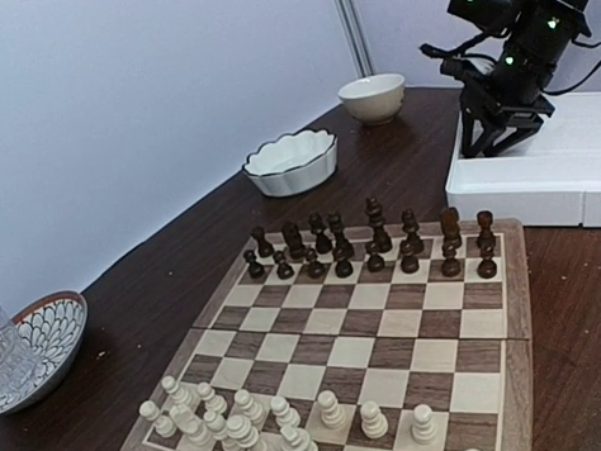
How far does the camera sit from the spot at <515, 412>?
roughly 21 cm
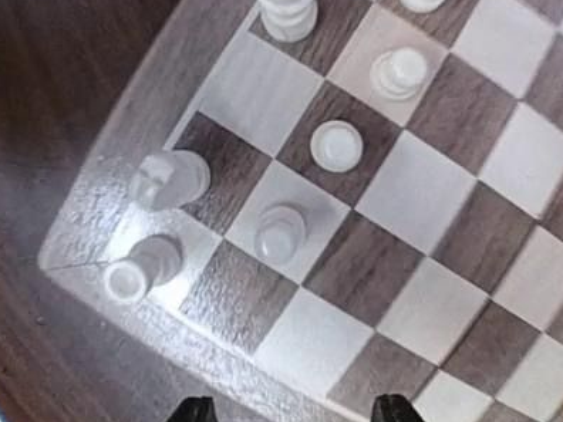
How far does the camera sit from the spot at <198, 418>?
roughly 9 cm
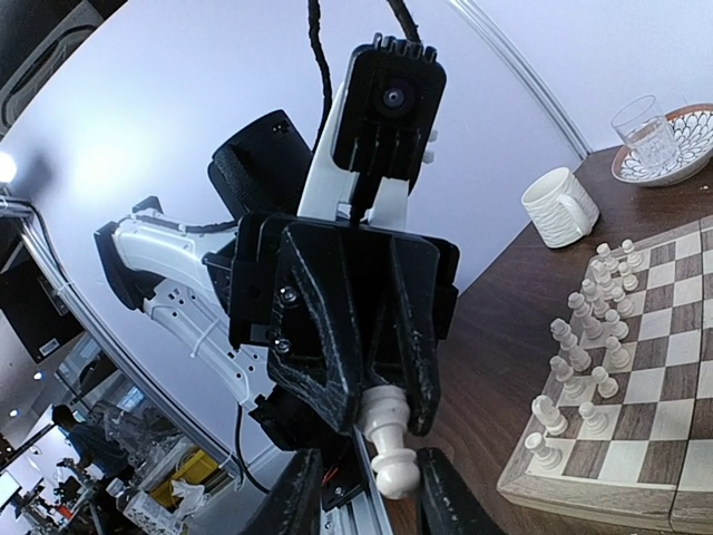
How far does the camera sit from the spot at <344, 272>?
roughly 12 cm
